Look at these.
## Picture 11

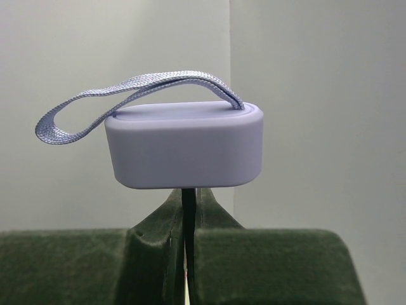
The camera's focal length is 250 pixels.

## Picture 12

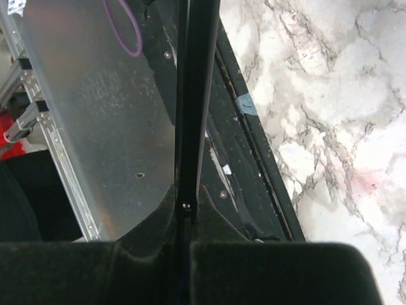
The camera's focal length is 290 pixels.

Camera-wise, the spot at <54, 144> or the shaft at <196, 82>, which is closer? The shaft at <196, 82>.
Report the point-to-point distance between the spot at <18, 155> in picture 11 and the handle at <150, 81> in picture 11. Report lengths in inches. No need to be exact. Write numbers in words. Twenty-six inches.
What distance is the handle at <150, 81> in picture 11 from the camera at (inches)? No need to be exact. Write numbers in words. Three inches.
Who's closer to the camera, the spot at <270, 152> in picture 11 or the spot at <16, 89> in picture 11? The spot at <16, 89> in picture 11.
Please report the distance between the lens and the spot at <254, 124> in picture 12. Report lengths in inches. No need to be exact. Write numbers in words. Sixteen inches.
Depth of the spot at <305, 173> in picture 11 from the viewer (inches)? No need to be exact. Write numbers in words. Twenty-six inches.
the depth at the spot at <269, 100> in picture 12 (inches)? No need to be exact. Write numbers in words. Fifteen inches.
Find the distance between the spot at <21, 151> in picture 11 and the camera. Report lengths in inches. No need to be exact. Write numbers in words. Twenty-three inches.
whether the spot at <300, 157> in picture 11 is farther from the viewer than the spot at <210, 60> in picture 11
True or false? False.
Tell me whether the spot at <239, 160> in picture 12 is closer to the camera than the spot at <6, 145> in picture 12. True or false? True.
